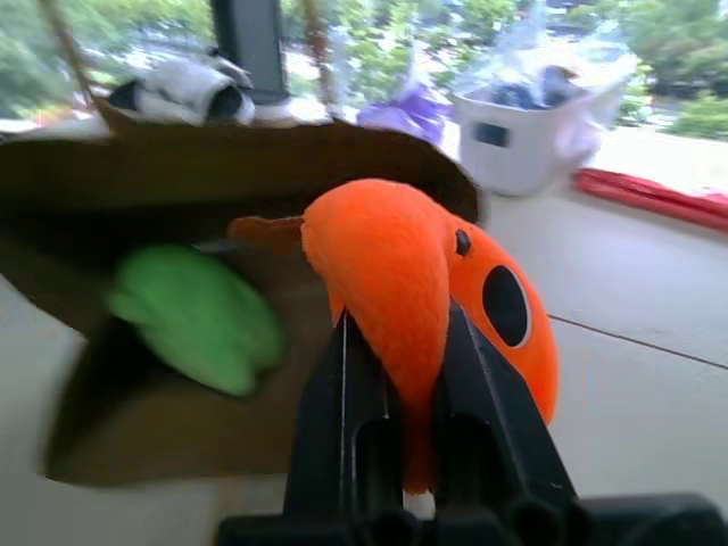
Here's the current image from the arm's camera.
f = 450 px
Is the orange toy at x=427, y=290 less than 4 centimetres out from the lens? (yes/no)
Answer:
no
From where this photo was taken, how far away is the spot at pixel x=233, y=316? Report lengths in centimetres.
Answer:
23 centimetres
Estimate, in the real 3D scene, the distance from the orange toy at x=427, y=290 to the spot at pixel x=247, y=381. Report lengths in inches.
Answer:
7 inches
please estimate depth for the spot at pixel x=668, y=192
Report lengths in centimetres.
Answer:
41 centimetres
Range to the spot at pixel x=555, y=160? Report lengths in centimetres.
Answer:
46 centimetres
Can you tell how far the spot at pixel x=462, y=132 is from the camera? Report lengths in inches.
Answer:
18 inches
